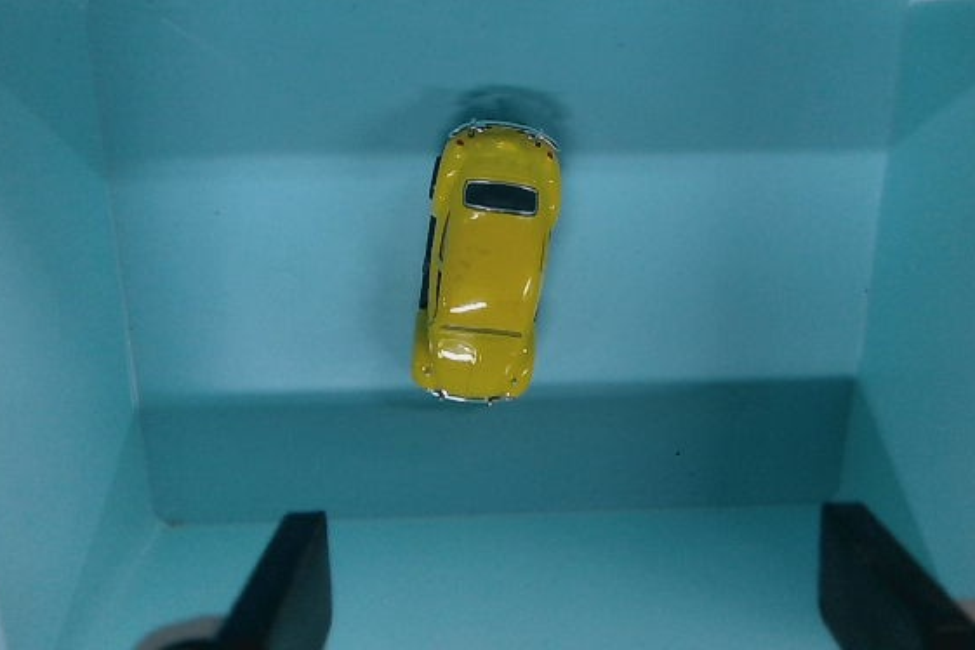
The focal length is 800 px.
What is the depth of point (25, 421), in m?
0.251
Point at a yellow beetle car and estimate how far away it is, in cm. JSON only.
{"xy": [496, 176], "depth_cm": 27.8}
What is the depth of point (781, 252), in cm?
32.2
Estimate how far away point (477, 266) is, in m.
0.285
